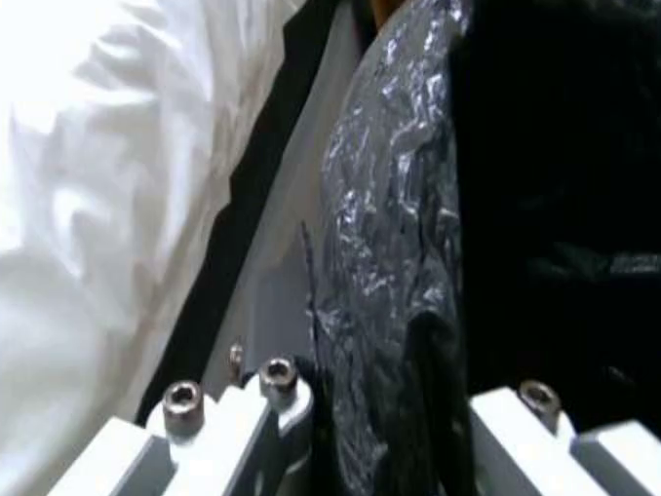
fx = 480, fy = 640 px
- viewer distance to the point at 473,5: 5 in
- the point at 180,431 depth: 4 in
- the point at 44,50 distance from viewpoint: 15 in
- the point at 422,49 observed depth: 5 in
